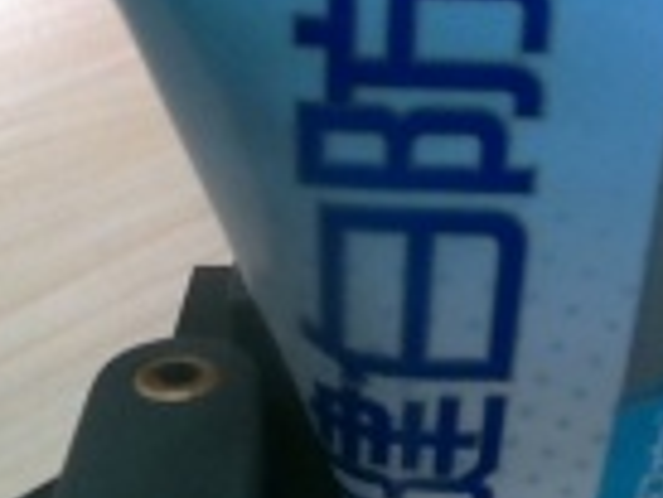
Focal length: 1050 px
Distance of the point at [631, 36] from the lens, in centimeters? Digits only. 4.8
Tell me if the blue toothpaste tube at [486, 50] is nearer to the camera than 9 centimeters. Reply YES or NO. YES
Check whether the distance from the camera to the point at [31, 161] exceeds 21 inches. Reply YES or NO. NO
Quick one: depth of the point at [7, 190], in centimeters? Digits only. 29.1
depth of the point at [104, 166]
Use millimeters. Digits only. 303
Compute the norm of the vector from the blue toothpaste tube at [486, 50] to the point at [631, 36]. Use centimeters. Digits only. 0.7
